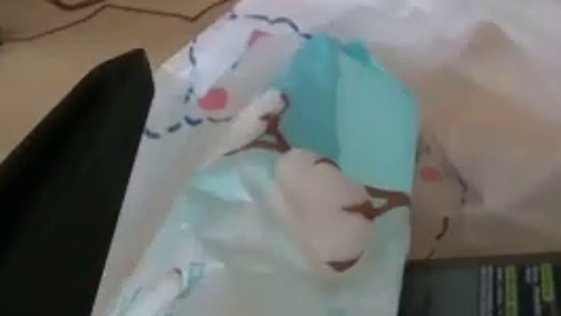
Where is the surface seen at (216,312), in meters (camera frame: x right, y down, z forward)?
(-0.016, 0.039, 0.183)

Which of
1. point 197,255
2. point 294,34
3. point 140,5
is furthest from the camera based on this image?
point 140,5

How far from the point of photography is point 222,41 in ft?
0.882

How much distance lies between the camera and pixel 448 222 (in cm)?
29.5

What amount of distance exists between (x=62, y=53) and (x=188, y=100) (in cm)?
35.6

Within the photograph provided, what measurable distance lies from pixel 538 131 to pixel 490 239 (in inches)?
2.03

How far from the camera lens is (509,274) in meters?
0.230

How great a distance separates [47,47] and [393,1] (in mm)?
419

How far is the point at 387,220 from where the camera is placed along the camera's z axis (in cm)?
22.6

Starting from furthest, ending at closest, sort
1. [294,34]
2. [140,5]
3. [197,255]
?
[140,5], [294,34], [197,255]

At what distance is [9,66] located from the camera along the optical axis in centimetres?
61.2

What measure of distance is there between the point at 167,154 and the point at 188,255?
0.089 meters

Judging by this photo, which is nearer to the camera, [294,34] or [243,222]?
[243,222]

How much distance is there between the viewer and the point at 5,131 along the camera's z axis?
0.517m

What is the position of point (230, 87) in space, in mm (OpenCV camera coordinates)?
(-19, -29, 287)

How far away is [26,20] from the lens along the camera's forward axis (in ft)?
2.240

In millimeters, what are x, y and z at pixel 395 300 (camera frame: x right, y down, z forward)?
(35, 42, 205)

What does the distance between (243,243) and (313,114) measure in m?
0.059

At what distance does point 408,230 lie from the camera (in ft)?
0.755

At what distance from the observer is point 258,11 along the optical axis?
0.868 ft

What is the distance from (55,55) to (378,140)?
42.3 cm

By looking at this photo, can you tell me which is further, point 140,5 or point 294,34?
point 140,5
